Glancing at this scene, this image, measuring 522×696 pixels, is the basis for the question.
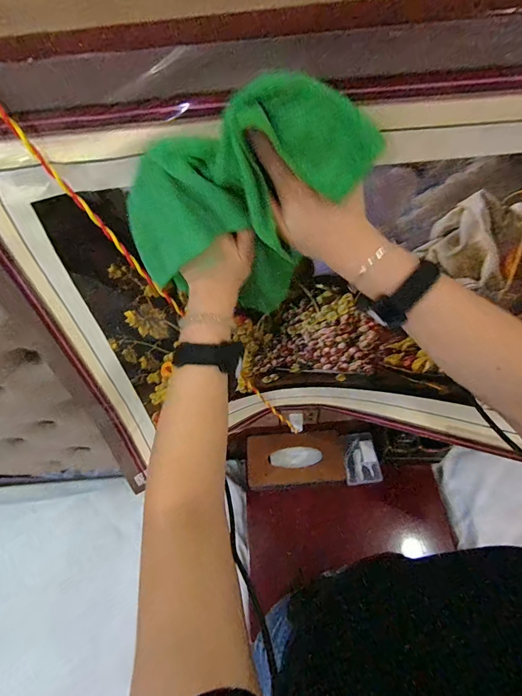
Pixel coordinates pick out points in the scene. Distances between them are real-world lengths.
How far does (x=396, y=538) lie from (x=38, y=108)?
1036 mm

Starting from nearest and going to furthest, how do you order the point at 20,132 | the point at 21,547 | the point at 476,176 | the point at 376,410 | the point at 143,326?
the point at 20,132 < the point at 476,176 < the point at 143,326 < the point at 376,410 < the point at 21,547

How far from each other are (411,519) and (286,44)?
0.987 meters

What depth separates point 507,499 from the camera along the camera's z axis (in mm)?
876

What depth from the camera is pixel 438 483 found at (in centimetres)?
97.1

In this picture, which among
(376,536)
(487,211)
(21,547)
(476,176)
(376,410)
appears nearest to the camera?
(476,176)

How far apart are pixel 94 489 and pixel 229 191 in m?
1.109

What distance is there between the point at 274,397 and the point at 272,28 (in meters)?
0.554

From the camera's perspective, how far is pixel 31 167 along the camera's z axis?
0.347 m

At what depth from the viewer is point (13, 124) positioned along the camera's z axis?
0.301 metres

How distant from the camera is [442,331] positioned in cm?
34.7

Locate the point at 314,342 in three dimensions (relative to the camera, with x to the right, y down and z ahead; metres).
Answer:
(0.086, -0.009, 0.596)

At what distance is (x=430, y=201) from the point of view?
15.61 inches

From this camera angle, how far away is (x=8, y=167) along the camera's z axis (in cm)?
34.0

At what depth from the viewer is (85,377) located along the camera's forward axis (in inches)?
20.70

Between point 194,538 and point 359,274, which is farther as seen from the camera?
point 359,274

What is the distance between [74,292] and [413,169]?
15.24 inches

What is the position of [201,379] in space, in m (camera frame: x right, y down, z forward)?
(-0.063, 0.033, 0.395)

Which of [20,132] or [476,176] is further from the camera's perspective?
[476,176]

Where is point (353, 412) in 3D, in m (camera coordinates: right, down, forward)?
(0.184, 0.128, 0.735)

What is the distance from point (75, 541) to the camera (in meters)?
1.075

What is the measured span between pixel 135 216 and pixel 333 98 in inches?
8.23
